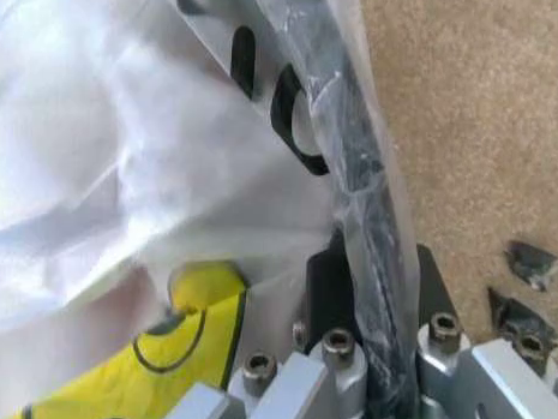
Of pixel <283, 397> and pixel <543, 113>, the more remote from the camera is pixel <543, 113>.
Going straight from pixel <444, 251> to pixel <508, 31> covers 6.5 inches.
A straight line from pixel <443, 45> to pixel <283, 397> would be 14.9 inches long.
